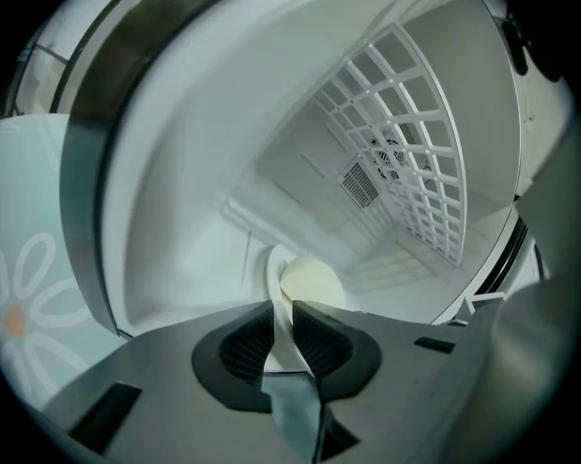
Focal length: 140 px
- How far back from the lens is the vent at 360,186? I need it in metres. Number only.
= 0.243
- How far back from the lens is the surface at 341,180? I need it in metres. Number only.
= 0.231
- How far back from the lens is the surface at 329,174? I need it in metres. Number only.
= 0.222
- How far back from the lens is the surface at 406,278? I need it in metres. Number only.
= 0.242
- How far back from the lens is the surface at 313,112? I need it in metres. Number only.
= 0.169
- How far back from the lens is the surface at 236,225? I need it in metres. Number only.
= 0.177
